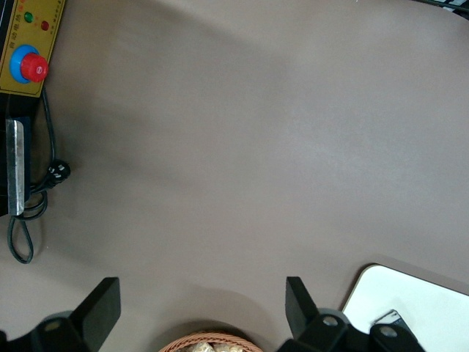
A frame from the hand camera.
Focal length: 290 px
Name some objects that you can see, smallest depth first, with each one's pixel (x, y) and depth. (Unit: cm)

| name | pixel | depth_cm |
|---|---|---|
| yellow black control box | [28, 28] | 42.1 |
| black power cord | [58, 171] | 49.6 |
| brown wicker basket | [201, 336] | 52.5 |
| white rectangular board | [438, 316] | 54.0 |

